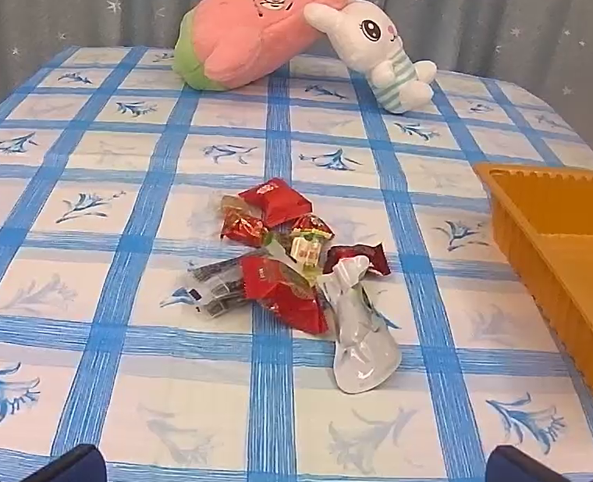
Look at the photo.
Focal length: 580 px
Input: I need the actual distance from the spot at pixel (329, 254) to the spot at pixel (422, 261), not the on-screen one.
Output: 8.2 centimetres.
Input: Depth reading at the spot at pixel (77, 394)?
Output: 33.5 centimetres.
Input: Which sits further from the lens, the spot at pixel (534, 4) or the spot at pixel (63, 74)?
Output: The spot at pixel (534, 4).
